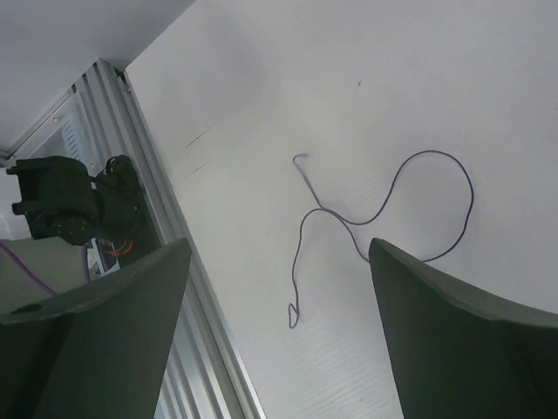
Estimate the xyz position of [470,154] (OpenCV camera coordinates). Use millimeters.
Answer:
(179, -49, 325)

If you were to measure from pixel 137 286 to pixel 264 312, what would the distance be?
29.5cm

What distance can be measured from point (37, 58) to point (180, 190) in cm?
35.5

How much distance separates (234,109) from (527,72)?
0.316 metres

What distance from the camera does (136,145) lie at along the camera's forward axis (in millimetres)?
511

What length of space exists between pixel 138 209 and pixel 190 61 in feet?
0.732

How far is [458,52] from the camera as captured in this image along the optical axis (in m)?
0.347

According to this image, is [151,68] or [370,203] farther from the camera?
[151,68]

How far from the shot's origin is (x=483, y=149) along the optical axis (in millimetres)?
321

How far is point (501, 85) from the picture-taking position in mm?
325

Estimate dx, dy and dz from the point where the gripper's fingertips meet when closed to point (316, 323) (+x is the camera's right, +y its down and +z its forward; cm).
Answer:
(3.5, 10.5, 20.3)

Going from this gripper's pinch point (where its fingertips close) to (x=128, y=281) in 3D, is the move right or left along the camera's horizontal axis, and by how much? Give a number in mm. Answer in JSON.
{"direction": "left", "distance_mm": 43}

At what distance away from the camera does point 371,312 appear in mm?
333

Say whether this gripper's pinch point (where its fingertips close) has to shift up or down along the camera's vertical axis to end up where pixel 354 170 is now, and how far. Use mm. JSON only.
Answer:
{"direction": "up", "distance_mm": 55}

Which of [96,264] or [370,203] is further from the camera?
[96,264]

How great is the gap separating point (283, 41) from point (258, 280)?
297 millimetres

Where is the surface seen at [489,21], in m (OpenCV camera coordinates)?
(0.205, -0.182, 0.340)

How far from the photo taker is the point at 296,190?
38.8cm

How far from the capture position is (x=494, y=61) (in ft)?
1.088

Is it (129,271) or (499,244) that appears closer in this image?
(129,271)

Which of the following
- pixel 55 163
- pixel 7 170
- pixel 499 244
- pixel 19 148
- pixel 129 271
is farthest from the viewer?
pixel 19 148

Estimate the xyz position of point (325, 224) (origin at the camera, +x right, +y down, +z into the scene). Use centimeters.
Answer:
(4.6, 2.0, 36.8)

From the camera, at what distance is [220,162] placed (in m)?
0.438

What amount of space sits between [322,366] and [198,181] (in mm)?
268

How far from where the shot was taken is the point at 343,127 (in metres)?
0.380

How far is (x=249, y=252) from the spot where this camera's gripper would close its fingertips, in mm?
254

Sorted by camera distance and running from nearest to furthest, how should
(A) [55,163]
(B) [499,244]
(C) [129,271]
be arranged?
(C) [129,271], (B) [499,244], (A) [55,163]
